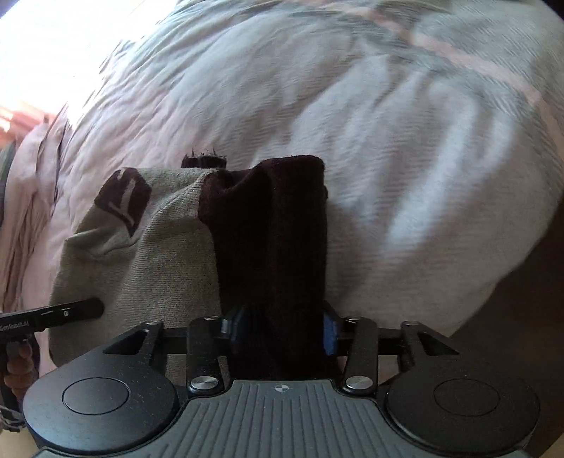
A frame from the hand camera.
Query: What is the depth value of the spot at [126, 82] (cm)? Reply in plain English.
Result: I'd say 50.8cm.
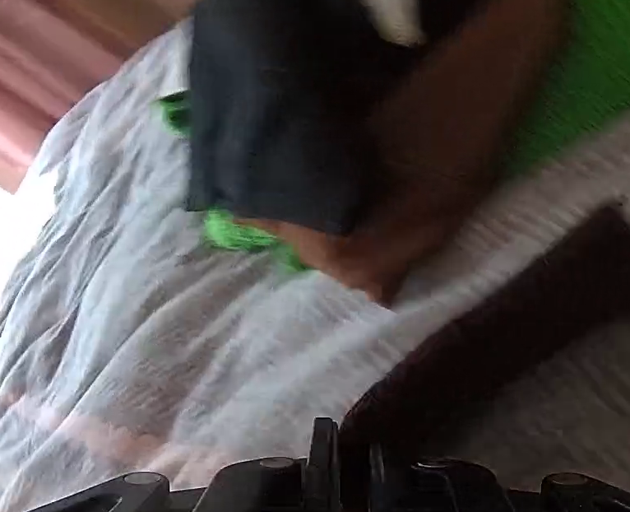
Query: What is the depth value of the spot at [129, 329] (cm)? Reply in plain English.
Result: I'd say 37.5cm.
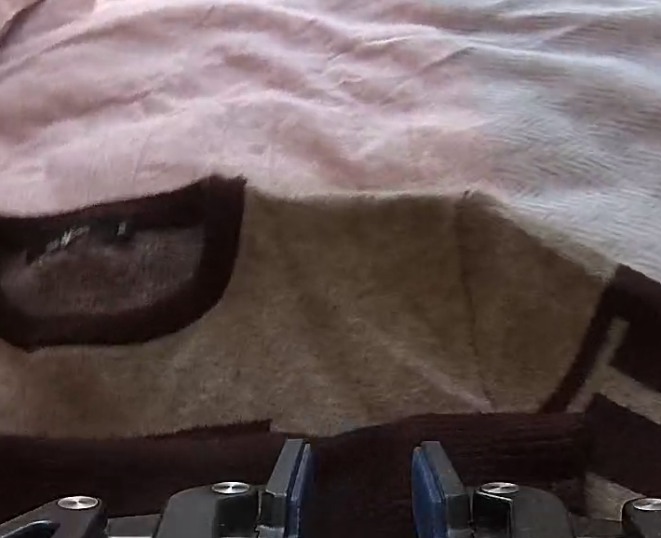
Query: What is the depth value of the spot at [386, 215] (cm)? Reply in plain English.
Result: I'd say 25.7cm.
